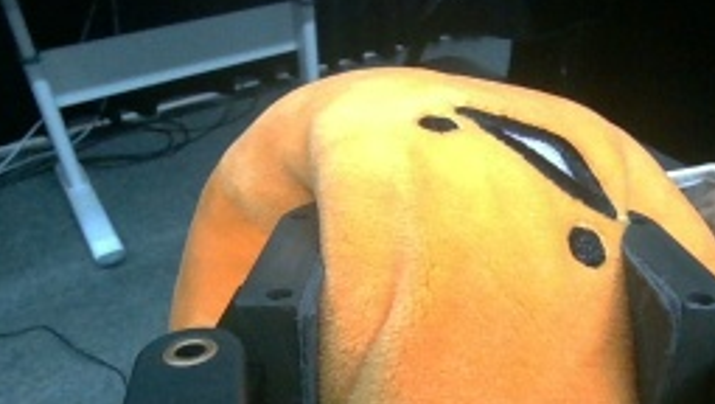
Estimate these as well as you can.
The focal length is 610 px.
Range to pixel 242,290 (centimeters)?
7.9
How far away from the viewer does pixel 707,391 sit (centimeters)?
7.3
Which is farther from the spot the photo was taken from, pixel 318,287 or pixel 539,63?
pixel 539,63
How far from the camera would you say pixel 264,295 is (centimeters)?
7.7
Based on this photo, what's the distance between pixel 584,332 and pixel 77,265 (centimeters)?
158.0
What's the distance from my viewpoint to pixel 584,332 (centimeters)?
8.3
How far away does pixel 77,265 sit from the point where this was shot (centimeters)?
149.4
